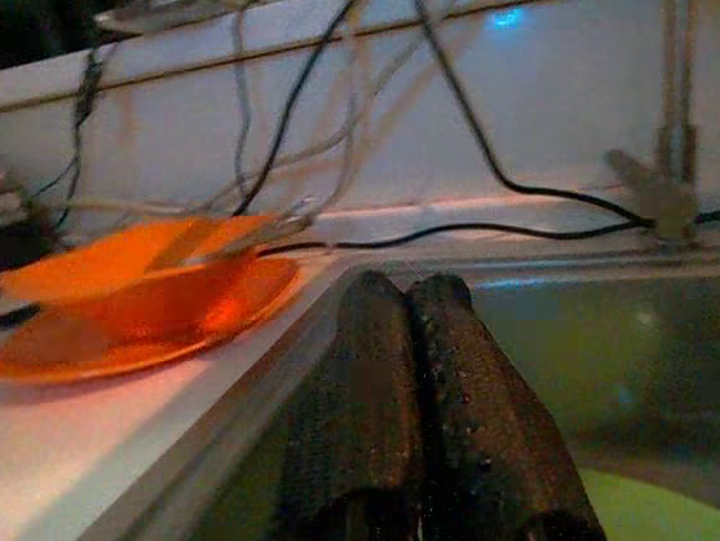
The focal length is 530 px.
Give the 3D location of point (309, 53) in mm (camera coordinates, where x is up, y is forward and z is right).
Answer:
(198, 465, -46)

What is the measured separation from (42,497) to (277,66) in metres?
0.39

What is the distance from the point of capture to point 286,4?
1.477 feet

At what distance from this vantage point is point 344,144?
19.40 inches

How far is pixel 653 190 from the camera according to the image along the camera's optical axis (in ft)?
1.17

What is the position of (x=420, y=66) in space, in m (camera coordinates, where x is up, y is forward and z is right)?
(0.178, 0.443, 0.053)

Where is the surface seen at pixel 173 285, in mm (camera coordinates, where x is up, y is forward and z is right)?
(-9, 327, -117)

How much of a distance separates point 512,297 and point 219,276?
21.9 cm

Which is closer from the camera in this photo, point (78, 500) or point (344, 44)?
point (78, 500)

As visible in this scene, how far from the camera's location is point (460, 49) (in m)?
0.43

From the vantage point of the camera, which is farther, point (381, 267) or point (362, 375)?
point (381, 267)

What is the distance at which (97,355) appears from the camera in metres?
0.36

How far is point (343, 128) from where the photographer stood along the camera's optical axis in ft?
1.59

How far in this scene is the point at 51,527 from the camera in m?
0.21

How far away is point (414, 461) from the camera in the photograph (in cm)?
5.8

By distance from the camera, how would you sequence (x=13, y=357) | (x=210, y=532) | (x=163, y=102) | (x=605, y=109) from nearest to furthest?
(x=210, y=532) → (x=13, y=357) → (x=605, y=109) → (x=163, y=102)

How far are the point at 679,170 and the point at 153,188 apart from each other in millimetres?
512

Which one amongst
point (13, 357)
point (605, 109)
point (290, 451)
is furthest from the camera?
point (605, 109)

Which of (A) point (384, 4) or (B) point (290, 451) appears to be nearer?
(B) point (290, 451)

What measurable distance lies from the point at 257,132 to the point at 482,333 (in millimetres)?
469

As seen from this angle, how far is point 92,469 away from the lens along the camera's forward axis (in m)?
0.25

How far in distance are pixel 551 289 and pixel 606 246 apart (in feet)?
0.23

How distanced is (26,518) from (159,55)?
0.43m
